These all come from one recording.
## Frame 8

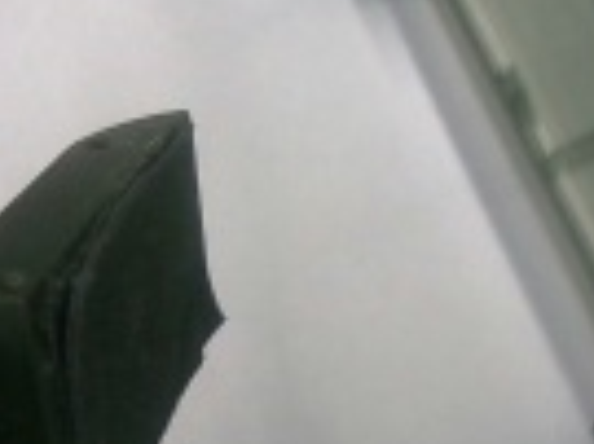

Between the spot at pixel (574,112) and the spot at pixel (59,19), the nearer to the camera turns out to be the spot at pixel (574,112).
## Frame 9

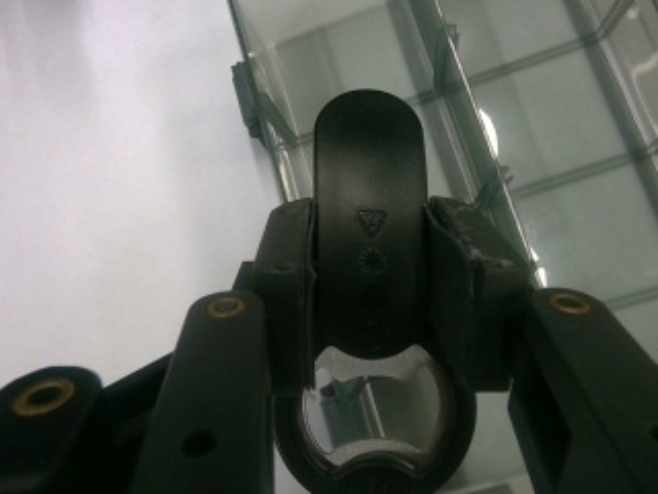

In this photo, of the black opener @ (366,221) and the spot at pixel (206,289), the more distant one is the spot at pixel (206,289).
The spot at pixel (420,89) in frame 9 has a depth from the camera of 7.0 in.
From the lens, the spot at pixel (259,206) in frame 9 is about 7.3 in away.
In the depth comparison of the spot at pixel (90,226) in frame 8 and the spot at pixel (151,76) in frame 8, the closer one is the spot at pixel (90,226) in frame 8.
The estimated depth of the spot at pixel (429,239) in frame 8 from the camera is 6.9 in.
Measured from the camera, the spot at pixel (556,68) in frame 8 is 6.8 in away.
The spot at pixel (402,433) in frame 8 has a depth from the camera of 6.6 in.
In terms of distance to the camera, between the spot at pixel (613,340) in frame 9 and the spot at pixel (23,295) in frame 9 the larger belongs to the spot at pixel (23,295) in frame 9.
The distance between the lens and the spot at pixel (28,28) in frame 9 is 8.9 in.
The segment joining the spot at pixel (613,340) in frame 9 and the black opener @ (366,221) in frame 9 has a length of 1.9 in.
